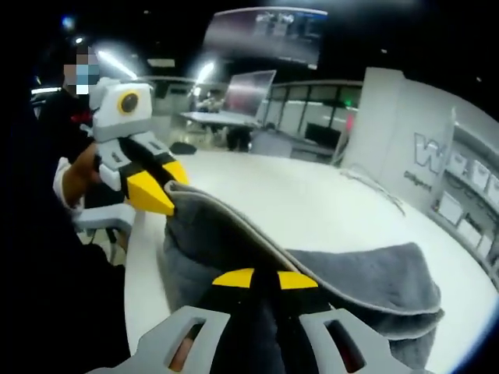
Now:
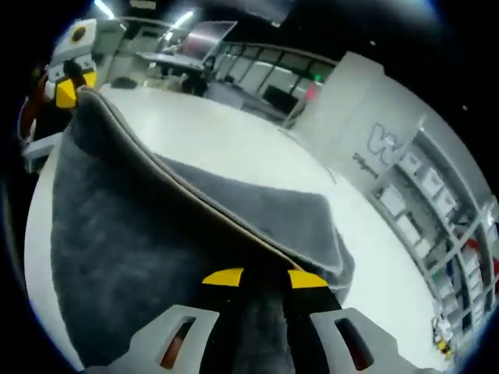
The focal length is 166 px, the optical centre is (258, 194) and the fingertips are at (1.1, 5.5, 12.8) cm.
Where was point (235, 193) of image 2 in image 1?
[353, 267]
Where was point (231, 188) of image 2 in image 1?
[348, 262]
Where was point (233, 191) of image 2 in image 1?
[351, 265]
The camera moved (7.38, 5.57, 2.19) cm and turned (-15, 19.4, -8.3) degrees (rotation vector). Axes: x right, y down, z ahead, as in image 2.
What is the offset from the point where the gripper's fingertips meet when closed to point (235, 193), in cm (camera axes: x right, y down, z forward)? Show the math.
Match in image 1: (353, 267)
Lens distortion: too large to triangulate
Estimated depth ≈ 18.8 cm
Right of the camera = (x - centre x) × depth / focal length = (235 - 258) × 18.8 / 166 = -2.6 cm
Down from the camera = (y - centre y) × depth / focal length = (193 - 194) × 18.8 / 166 = -0.1 cm
Offset = (right, down, depth) - fingertips = (-2.6, -0.1, 18.8) - (1.1, 5.5, 12.8) = (-3.7, -5.6, 6.0) cm
If I closed now, would that point be between the fingertips? no
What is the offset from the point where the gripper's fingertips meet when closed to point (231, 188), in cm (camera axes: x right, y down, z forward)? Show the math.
Match in image 1: (348, 262)
Lens distortion: too large to triangulate
Estimated depth ≈ 19.3 cm
Right of the camera = (x - centre x) × depth / focal length = (231 - 258) × 19.3 / 166 = -3.1 cm
Down from the camera = (y - centre y) × depth / focal length = (188 - 194) × 19.3 / 166 = -0.7 cm
Offset = (right, down, depth) - fingertips = (-3.1, -0.7, 19.3) - (1.1, 5.5, 12.8) = (-4.2, -6.2, 6.5) cm
If I closed now, would that point be between the fingertips? no
